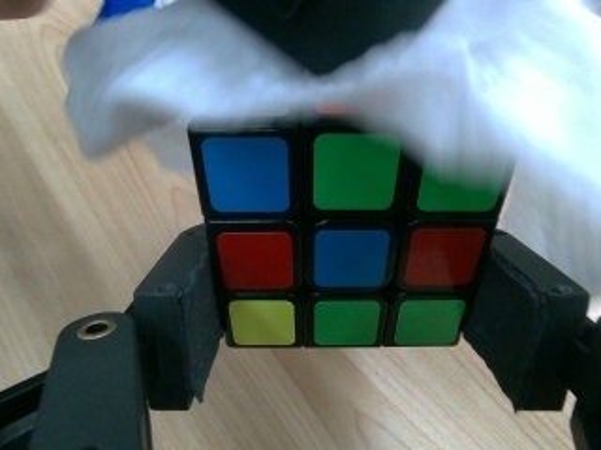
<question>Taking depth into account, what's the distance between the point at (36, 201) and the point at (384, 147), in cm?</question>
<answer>about 17.3 cm</answer>
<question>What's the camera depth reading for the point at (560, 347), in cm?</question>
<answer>about 6.8 cm</answer>
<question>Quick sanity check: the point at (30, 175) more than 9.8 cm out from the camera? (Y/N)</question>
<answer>Y</answer>
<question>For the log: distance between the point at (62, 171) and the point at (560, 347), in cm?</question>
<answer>about 20.8 cm</answer>
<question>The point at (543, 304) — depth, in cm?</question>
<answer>about 6.6 cm</answer>
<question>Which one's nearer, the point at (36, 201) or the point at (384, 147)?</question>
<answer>the point at (384, 147)</answer>
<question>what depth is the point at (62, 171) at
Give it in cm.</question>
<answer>about 19.6 cm</answer>
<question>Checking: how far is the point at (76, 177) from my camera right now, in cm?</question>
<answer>about 19.4 cm</answer>
